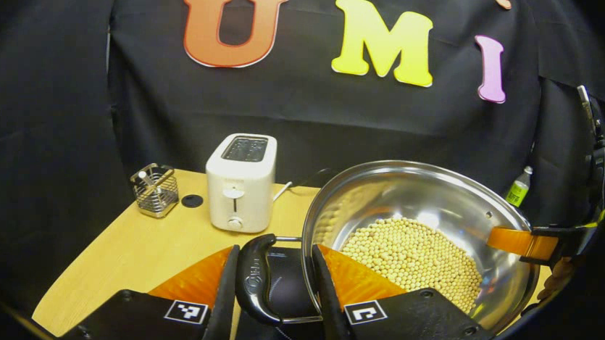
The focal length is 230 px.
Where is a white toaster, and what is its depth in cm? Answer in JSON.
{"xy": [231, 176], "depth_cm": 35.6}
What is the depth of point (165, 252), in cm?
30.8
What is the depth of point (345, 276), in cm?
10.2
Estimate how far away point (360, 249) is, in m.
0.205
